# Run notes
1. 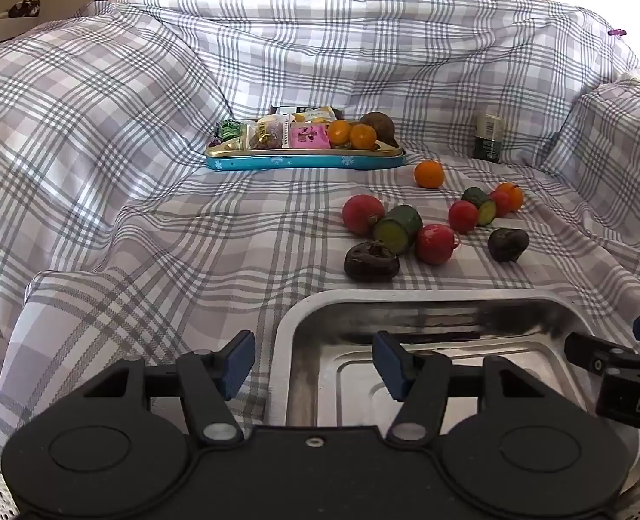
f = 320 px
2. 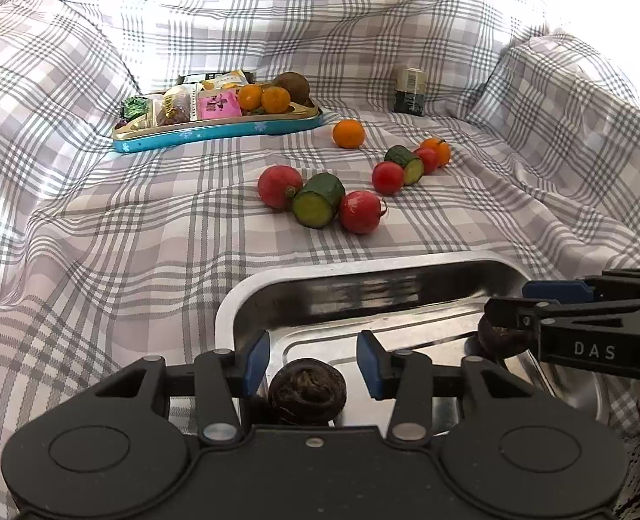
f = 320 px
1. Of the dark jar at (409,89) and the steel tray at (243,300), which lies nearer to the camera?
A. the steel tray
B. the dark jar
A.
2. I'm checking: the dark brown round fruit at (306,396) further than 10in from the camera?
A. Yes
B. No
B.
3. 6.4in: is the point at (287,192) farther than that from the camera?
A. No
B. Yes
B.
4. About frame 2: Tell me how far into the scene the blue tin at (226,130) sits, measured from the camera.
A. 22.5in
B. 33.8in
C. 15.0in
C.
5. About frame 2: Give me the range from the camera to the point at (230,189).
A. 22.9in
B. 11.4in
B.
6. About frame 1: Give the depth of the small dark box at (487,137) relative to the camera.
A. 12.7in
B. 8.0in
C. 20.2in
C.
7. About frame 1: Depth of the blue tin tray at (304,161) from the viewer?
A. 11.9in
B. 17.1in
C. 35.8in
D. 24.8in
B.
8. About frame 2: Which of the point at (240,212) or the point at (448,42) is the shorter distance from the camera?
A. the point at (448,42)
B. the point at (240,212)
B.
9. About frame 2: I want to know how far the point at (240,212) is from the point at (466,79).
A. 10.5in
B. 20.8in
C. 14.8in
B.
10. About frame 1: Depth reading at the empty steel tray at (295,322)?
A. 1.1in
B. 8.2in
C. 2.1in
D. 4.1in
B.
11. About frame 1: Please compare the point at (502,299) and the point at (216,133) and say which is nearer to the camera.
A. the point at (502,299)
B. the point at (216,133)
A.
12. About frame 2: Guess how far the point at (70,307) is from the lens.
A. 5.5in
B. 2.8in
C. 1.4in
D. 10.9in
A.
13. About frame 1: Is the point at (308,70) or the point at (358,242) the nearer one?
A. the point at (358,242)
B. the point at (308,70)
A.
